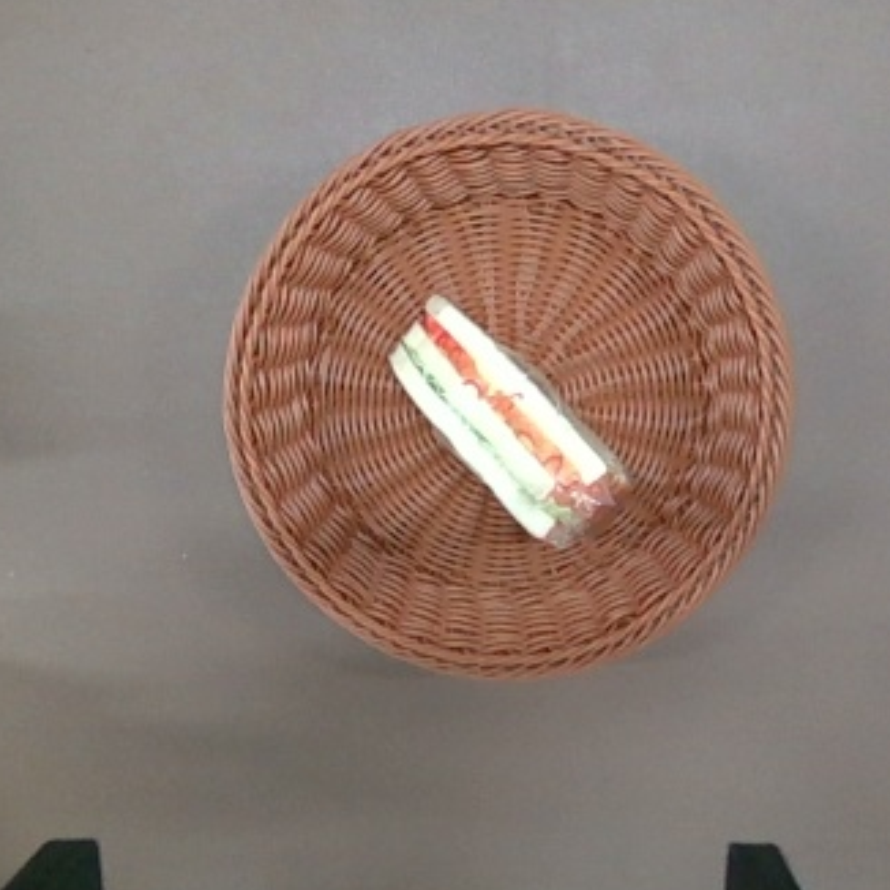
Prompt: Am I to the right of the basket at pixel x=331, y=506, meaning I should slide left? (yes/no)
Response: yes

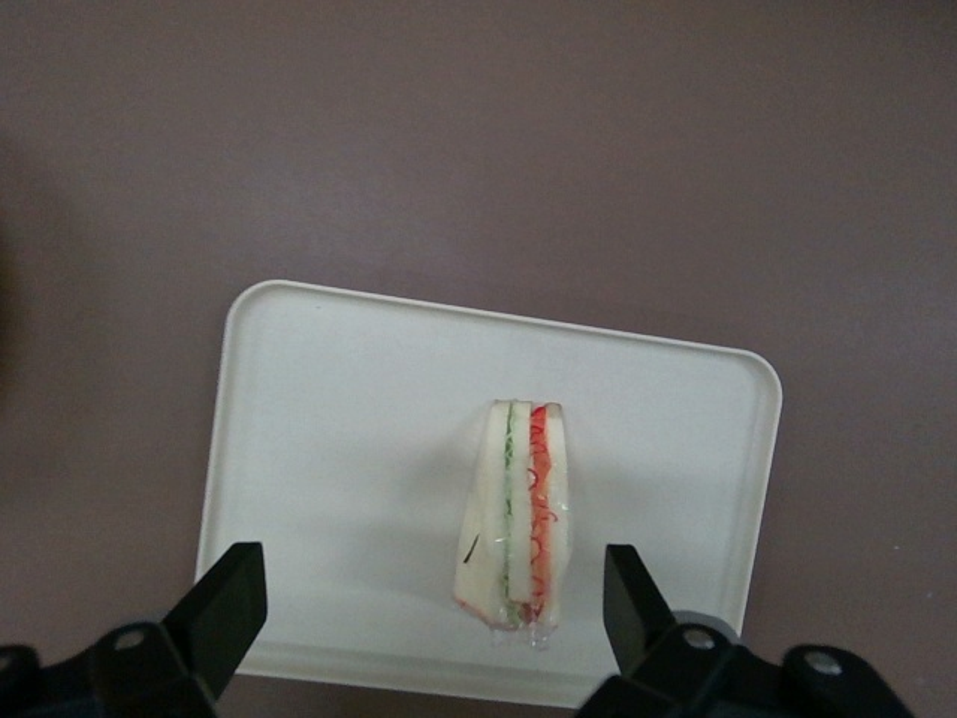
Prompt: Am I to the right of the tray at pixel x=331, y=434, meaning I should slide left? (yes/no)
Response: yes

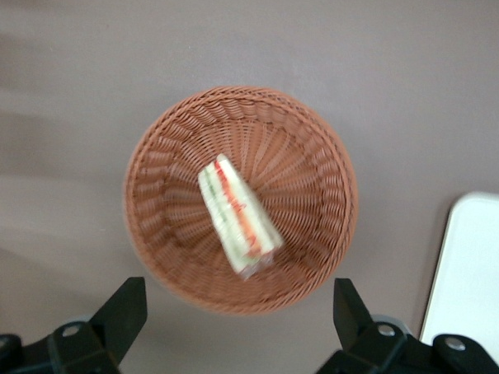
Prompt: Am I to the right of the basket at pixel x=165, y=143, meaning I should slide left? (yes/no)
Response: yes

